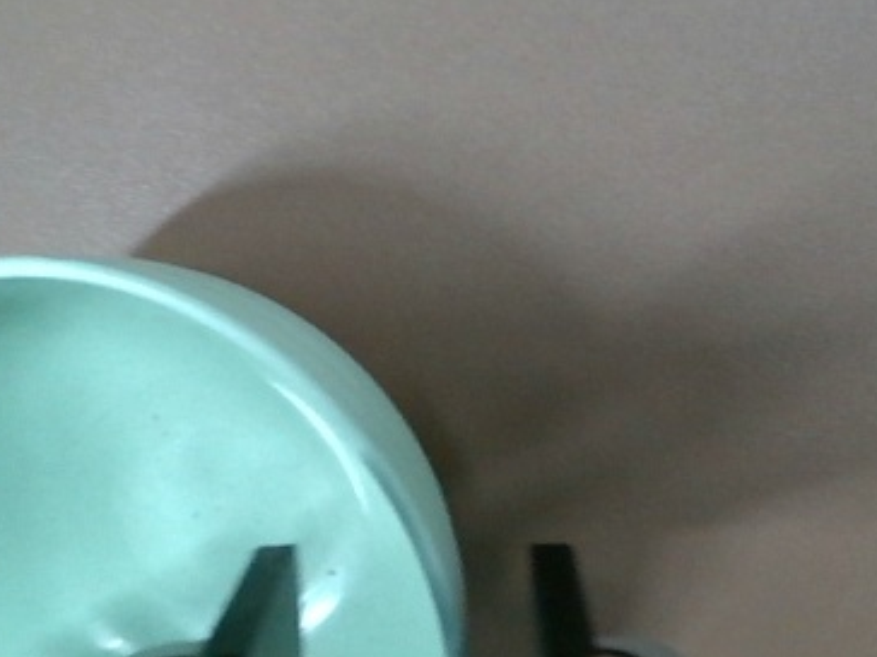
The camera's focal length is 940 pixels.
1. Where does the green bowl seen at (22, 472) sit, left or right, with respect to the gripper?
Left
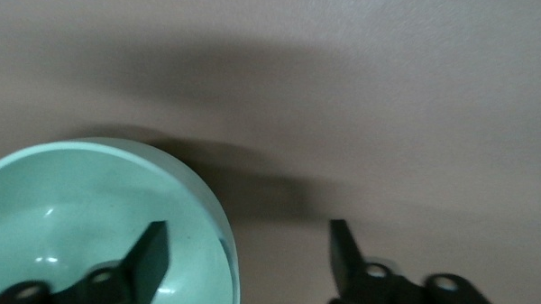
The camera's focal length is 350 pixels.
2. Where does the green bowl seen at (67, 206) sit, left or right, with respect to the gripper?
Left
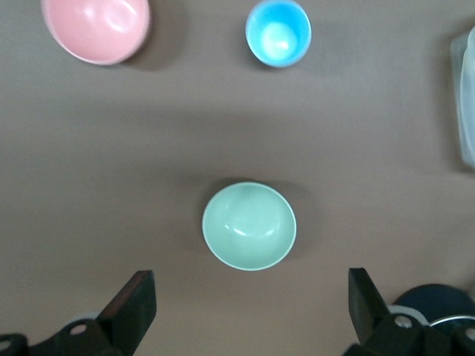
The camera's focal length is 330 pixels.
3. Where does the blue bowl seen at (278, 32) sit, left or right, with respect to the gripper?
Right
